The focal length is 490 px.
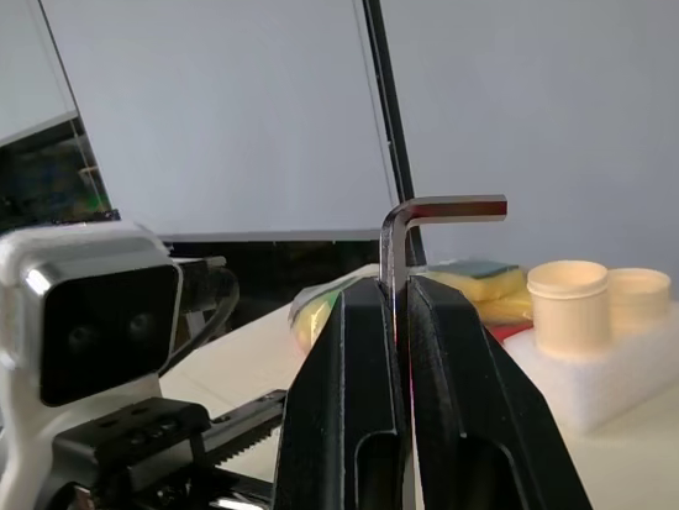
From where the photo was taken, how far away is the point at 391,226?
0.10m

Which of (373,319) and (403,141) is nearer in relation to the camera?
(373,319)

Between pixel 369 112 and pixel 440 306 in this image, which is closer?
pixel 440 306

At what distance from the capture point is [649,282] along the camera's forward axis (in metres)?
0.39

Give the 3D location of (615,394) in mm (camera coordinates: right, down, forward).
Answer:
(207, 105, 367)

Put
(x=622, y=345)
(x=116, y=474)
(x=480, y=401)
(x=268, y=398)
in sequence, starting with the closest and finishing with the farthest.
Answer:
(x=480, y=401) → (x=116, y=474) → (x=268, y=398) → (x=622, y=345)

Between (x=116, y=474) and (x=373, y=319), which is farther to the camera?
(x=116, y=474)

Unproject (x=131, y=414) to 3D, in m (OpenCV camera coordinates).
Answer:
(-0.062, 0.048, 0.143)

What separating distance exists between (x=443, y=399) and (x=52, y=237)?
0.380ft

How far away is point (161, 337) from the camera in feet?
0.49

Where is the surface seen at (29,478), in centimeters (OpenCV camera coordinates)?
(-8.9, 6.4, 13.4)

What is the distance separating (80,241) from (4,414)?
0.06 meters

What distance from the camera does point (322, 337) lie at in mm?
76

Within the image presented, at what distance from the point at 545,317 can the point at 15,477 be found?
35.6 centimetres

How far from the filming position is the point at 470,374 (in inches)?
2.60

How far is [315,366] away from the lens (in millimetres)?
70

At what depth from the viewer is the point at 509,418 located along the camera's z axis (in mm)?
62

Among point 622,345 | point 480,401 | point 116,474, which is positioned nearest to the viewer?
point 480,401

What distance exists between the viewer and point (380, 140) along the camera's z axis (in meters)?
1.01

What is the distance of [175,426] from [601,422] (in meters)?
0.33

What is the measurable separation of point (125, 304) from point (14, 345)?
30 millimetres

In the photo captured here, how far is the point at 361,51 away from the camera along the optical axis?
3.155ft

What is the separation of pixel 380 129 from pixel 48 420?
92.7 cm
